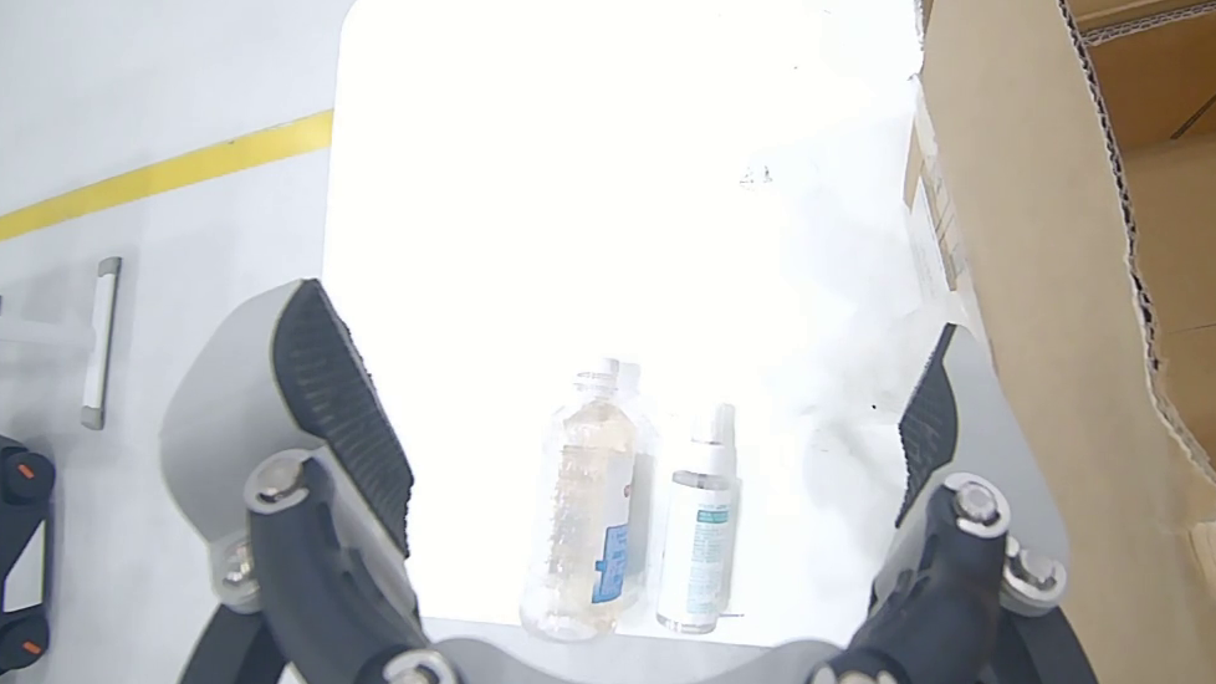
Operator: Please, the length of the smaller spray bottle at <705, 536>?
Robot: close to 13.9 cm
Operator: need width of the smaller spray bottle at <705, 536>
Robot: Approximately 4.4 cm.
Operator: The smaller spray bottle at <705, 536> is how far from the camera?
Robot: Close to 36.8 cm.
